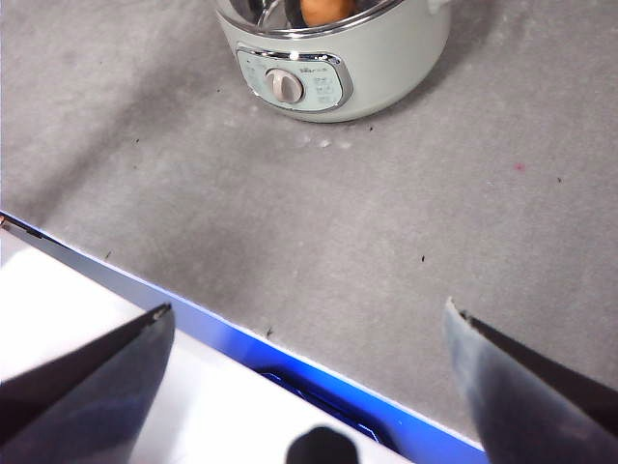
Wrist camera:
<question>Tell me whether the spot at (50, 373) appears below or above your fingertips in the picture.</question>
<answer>below</answer>
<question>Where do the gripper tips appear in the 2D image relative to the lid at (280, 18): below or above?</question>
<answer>below</answer>
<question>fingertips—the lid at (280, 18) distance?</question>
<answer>44.8cm</answer>
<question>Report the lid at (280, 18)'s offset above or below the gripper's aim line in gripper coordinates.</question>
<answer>11.6cm up</answer>
